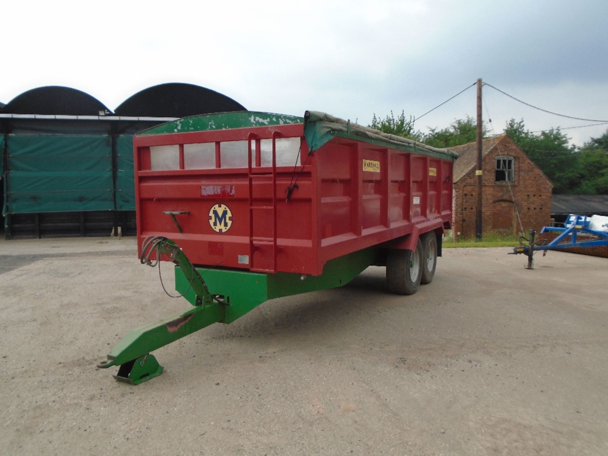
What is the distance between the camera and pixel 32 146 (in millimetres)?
14711

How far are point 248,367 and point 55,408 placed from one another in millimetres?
1577

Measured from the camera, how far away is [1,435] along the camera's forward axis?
3.10m

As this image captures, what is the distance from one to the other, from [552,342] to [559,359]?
21.5 inches

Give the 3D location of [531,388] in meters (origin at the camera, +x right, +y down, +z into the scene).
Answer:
(1.94, 1.37, 3.90)

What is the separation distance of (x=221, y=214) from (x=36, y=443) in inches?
96.4

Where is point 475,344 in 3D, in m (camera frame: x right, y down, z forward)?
(1.86, 1.26, 4.96)

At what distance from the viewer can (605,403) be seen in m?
3.67

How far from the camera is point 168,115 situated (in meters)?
16.2

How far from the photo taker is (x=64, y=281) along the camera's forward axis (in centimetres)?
815

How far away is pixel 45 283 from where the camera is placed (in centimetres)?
795

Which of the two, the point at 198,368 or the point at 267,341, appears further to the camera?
the point at 267,341

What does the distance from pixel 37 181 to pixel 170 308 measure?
1121cm

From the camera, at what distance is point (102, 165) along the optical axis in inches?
599

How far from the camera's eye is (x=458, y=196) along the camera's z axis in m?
26.0

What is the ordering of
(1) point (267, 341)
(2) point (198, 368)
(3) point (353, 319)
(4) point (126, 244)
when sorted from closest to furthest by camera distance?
(2) point (198, 368) → (1) point (267, 341) → (3) point (353, 319) → (4) point (126, 244)

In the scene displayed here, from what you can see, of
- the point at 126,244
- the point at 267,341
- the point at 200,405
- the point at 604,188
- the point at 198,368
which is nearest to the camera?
the point at 200,405

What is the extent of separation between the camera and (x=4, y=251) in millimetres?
12102

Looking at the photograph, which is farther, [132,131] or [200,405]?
[132,131]

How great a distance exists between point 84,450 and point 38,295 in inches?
195

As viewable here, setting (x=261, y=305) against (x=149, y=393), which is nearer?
(x=149, y=393)

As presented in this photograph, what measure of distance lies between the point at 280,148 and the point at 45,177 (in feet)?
44.1

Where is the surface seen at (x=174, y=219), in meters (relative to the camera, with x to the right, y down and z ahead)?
(-1.39, -0.09, 4.91)
